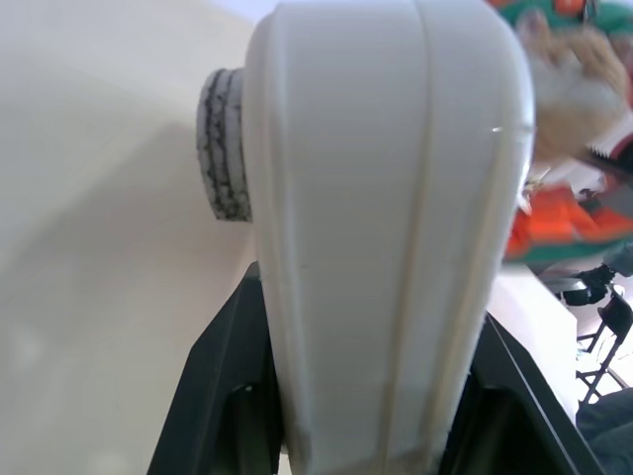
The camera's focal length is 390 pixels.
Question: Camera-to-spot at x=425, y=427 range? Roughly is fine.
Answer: 6 cm.

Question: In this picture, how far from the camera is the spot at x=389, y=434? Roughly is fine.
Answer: 6 cm.

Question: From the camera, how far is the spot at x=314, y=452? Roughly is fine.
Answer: 6 cm.

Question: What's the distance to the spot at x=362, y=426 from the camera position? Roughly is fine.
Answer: 6 cm.

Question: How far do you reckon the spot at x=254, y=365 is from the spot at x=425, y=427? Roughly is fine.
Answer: 3 cm.

